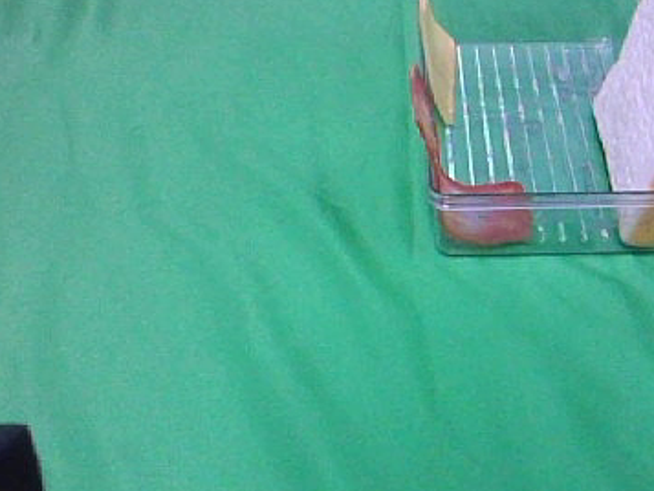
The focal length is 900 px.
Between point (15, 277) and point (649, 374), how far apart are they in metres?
0.31

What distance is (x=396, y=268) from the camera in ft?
1.48

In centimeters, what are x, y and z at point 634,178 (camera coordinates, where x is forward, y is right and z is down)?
(43.6, 15.2, -3.3)

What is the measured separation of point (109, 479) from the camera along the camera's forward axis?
0.39 metres

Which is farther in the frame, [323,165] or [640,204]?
[323,165]

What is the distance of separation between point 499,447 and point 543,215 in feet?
0.39

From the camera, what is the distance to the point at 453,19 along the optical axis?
56.2cm

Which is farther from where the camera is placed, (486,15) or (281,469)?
(486,15)

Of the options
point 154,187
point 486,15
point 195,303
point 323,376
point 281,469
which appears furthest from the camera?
point 486,15

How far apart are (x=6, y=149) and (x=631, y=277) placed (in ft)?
1.12

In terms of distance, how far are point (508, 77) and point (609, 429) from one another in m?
0.24

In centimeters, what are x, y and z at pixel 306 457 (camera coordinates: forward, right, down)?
(38.7, -0.8, 9.0)

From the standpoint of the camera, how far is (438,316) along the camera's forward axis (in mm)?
431

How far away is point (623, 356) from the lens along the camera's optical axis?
0.41 meters

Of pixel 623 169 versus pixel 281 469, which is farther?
pixel 623 169

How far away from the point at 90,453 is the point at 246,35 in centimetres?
28.7

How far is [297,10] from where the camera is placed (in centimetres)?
58.9

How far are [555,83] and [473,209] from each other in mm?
151

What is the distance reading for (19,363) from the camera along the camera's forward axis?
0.42 metres

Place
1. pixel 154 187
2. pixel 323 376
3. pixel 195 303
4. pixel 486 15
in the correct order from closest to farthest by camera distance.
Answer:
pixel 323 376 < pixel 195 303 < pixel 154 187 < pixel 486 15

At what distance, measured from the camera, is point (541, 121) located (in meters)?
0.51

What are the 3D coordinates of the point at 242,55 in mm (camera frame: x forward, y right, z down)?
(561, -51, -116)

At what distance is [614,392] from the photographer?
399 millimetres
